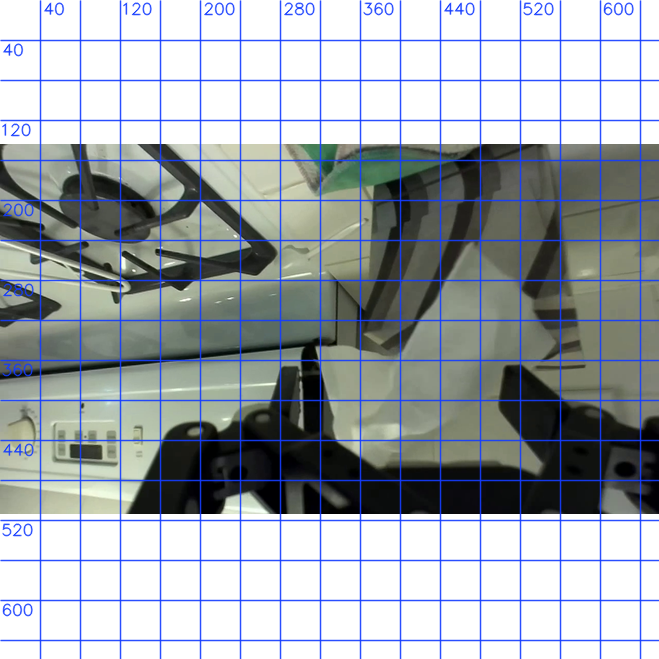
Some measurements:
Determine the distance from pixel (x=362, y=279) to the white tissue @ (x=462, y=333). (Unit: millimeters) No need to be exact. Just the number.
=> 286
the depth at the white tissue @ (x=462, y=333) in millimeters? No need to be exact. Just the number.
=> 162
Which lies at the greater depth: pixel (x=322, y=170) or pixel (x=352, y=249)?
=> pixel (x=352, y=249)
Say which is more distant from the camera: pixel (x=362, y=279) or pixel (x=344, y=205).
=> pixel (x=362, y=279)
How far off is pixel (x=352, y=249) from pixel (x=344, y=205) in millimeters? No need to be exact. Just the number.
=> 66
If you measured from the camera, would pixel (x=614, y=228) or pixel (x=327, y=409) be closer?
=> pixel (x=614, y=228)
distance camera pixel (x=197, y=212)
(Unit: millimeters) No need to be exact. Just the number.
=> 371
